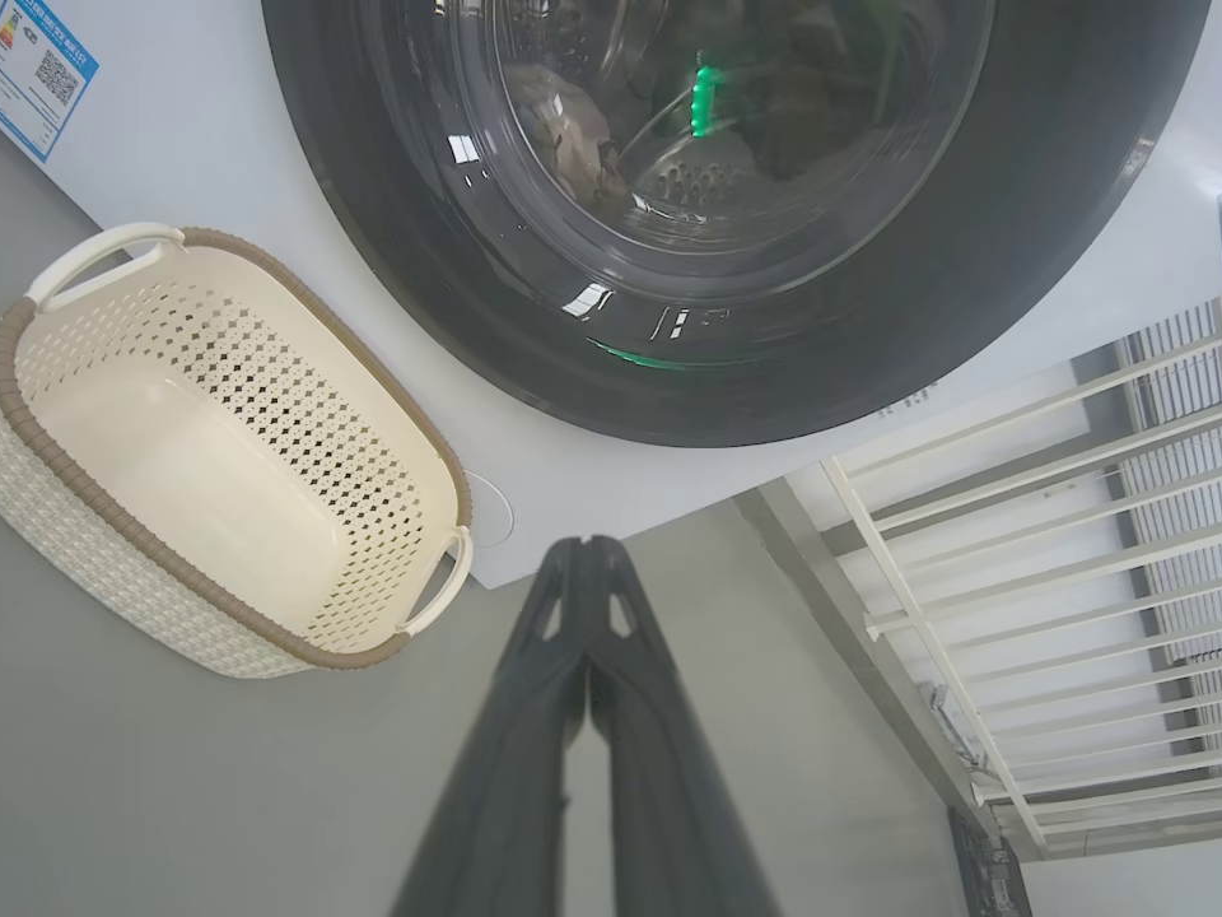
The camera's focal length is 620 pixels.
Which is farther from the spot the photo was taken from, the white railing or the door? The white railing
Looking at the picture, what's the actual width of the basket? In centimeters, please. 28.0 centimeters
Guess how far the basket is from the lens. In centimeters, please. 48.6 centimeters
